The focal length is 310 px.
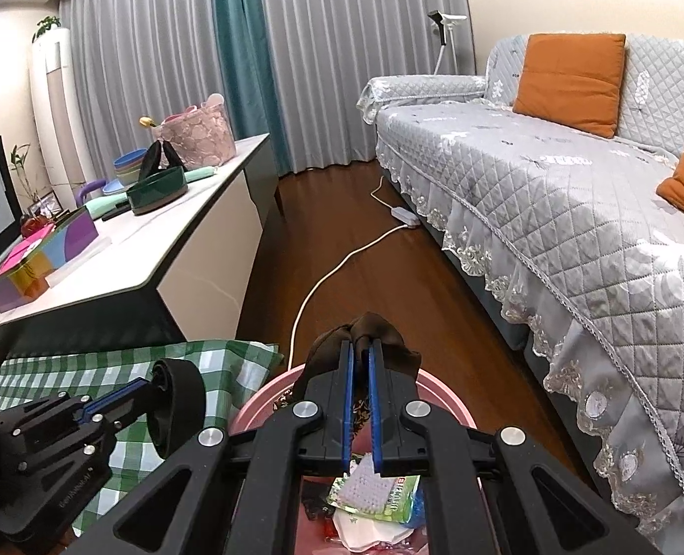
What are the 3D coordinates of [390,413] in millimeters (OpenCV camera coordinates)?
(13, 38, 78)

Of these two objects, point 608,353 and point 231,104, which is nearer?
point 608,353

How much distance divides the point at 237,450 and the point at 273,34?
2204 mm

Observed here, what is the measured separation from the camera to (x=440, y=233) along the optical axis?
86.3cm

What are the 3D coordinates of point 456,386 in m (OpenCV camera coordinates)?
(0.237, 0.229, 0.576)

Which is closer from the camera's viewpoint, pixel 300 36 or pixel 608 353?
pixel 608 353

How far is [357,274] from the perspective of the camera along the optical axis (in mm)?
964

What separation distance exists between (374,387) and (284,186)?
1947 millimetres

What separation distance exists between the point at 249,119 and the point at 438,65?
1.293 meters

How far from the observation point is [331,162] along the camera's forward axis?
82.09 inches

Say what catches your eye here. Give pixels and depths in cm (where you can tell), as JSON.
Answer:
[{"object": "wide black band", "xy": [180, 407]}, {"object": "white cable", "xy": [332, 271]}, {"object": "bin", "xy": [279, 401]}, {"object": "grey covered sofa", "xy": [583, 189], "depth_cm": 30.7}, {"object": "brown scrunchie", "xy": [376, 330], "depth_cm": 12.9}, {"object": "white table", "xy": [162, 253], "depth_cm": 34.7}]

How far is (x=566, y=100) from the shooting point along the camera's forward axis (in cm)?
69.9

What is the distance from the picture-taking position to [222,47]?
146.4 cm

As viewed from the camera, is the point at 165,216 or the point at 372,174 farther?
the point at 372,174

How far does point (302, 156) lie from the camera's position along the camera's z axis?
2.038 metres

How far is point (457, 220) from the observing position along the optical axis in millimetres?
674

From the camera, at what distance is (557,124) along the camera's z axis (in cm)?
77.6

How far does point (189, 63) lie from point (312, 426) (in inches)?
90.92
